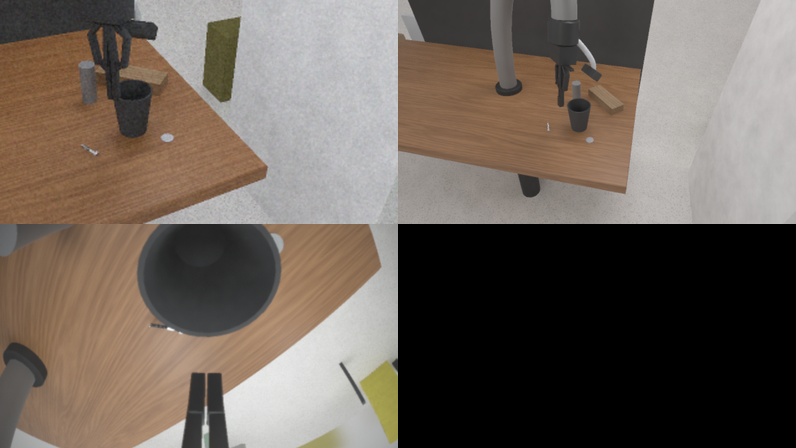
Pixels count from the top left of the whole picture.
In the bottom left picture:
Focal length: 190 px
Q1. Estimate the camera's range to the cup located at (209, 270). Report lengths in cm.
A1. 15 centimeters

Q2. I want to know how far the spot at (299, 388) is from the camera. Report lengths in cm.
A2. 151 centimeters

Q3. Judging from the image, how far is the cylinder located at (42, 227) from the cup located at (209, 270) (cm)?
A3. 13 centimeters

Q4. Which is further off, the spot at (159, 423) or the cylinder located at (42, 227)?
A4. The spot at (159, 423)

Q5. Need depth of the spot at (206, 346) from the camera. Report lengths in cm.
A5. 22 centimeters

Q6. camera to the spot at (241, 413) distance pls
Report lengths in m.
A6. 1.69 meters

